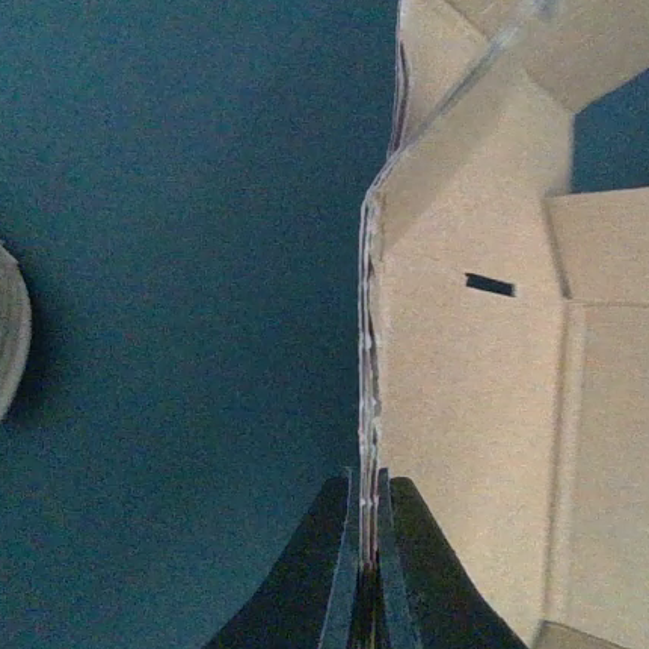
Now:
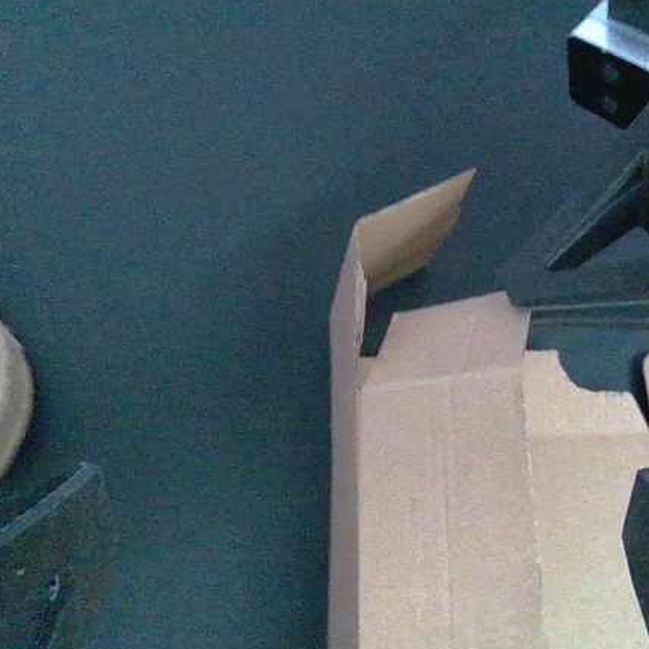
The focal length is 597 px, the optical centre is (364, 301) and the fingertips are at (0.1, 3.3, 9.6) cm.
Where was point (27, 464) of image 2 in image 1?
[41, 399]
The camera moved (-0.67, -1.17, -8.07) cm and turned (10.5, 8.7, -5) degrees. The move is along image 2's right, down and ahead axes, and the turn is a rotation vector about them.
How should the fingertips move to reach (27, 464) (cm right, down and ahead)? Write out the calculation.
Match in image 1: (41, 399)
Lens distortion: small
Corrected for the turn = (41, 399) rotated by (-10.5, -8.7, 5) degrees = (-122, 495)
Parallax in x = -122 - 27 = -149 px
Pixels from centre = -122 - 364 = -486 px
Depth = (focal length × move right - pixels from centre × move ahead) / parallax = (597 × (-0.67) - (-486) × (-8.07)) / (-149) = (-399.99 - 3922.02) / (-149) = -4322.01 / (-149) = 29.0 cm
Right of the camera ≈ -16.6 cm
Down from the camera ≈ 8.0 cm
Offset = (right, down, depth) - fingertips = (-16.6, 8.0, 29.0) - (0.1, 3.3, 9.6) = (-16.7, 4.7, 19.4) cm
Would the fingertips close on that exact spot? no
